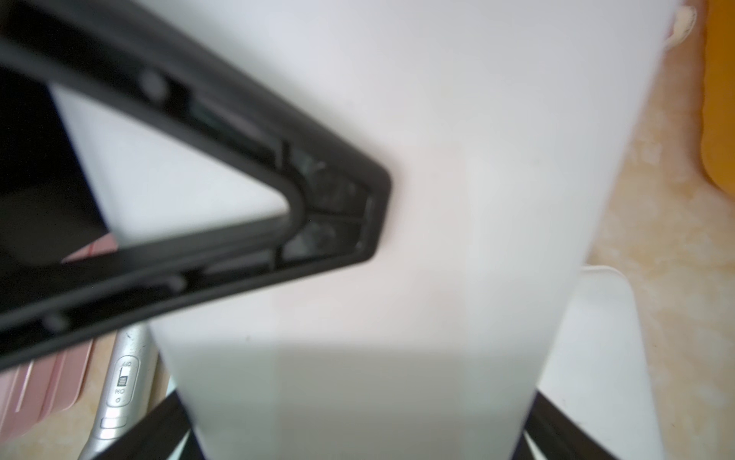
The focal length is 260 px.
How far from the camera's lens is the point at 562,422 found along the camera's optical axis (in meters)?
0.060

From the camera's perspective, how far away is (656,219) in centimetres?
19.4

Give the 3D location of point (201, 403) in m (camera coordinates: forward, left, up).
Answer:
(0.060, 0.037, -0.040)

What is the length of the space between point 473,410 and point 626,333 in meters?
0.218

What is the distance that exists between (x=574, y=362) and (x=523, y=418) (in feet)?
0.614

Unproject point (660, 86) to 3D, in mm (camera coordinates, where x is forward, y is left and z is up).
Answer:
(202, -238, 98)

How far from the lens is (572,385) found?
0.631 ft

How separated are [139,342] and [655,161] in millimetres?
443

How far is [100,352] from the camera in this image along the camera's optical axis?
25.9 cm

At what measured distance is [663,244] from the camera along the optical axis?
19.2cm

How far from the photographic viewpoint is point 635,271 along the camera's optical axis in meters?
0.193

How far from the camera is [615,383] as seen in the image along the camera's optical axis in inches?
7.41

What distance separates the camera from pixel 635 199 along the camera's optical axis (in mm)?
198

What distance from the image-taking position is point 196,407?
6.1cm

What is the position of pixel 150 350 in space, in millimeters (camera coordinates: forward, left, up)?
(230, 187, -109)
